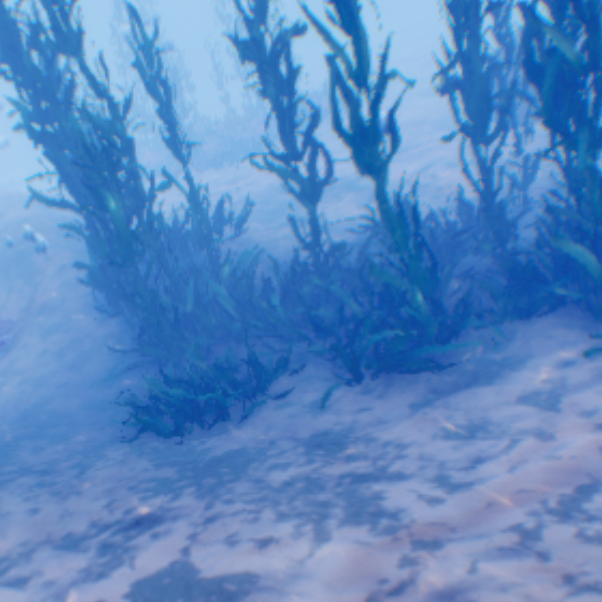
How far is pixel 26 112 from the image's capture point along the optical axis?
34.6 ft

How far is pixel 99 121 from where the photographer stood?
983cm

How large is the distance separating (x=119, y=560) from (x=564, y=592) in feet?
10.4

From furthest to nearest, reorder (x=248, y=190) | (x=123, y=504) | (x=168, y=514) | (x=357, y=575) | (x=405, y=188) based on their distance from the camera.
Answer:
1. (x=248, y=190)
2. (x=405, y=188)
3. (x=123, y=504)
4. (x=168, y=514)
5. (x=357, y=575)

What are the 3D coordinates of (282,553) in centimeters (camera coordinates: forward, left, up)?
(473, 13, -182)

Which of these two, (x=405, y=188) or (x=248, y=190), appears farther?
(x=248, y=190)

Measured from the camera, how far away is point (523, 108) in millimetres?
18079

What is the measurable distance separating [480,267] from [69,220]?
35.4ft

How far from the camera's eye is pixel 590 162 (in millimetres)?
7879

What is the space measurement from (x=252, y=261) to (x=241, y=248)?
1801 millimetres

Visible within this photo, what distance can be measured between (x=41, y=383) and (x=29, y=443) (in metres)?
2.29

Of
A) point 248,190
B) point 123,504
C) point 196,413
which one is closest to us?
point 123,504

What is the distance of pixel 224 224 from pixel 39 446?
249 inches

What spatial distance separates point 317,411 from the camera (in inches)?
321

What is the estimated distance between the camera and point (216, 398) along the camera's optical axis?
335 inches

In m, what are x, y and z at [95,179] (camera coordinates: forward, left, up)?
(9.20, 2.74, 1.54)

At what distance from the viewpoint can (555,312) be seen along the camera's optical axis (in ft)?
29.5

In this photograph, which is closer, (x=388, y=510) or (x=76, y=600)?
(x=76, y=600)

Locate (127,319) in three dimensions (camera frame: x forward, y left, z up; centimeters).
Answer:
(1124, 289, -33)

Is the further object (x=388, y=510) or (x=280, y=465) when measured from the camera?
(x=280, y=465)

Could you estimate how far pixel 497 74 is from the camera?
11.5m

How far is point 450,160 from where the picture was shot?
1655 cm

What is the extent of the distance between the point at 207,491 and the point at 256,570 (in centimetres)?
192
